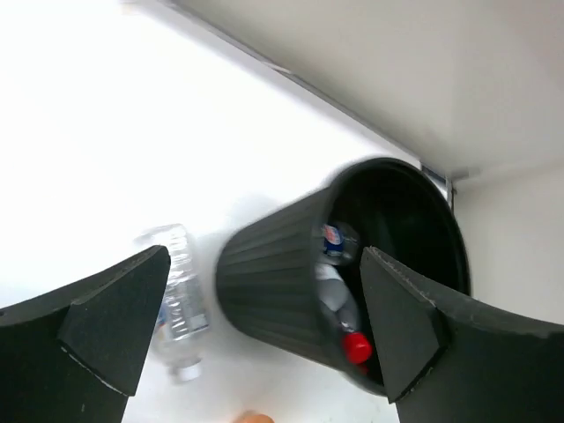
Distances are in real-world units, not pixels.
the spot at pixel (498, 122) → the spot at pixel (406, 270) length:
760 millimeters
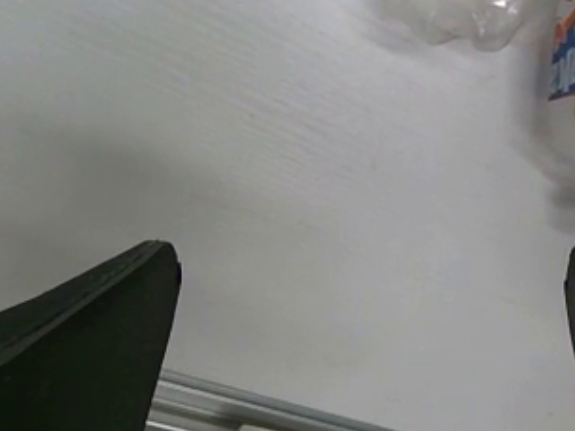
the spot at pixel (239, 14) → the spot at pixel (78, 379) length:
225 millimeters
